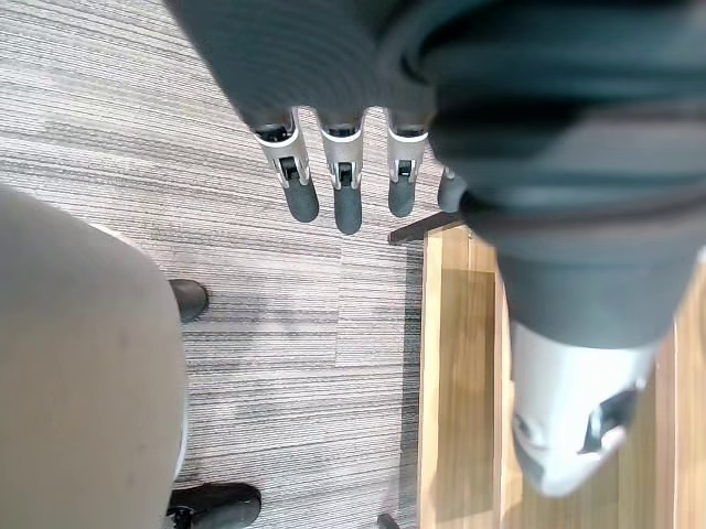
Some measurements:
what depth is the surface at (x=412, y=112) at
8.5 cm
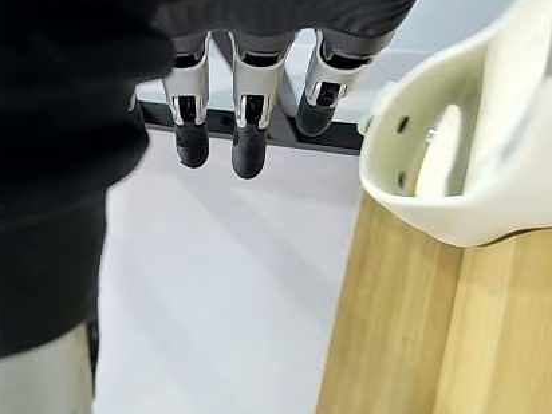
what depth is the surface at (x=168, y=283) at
41.7 cm
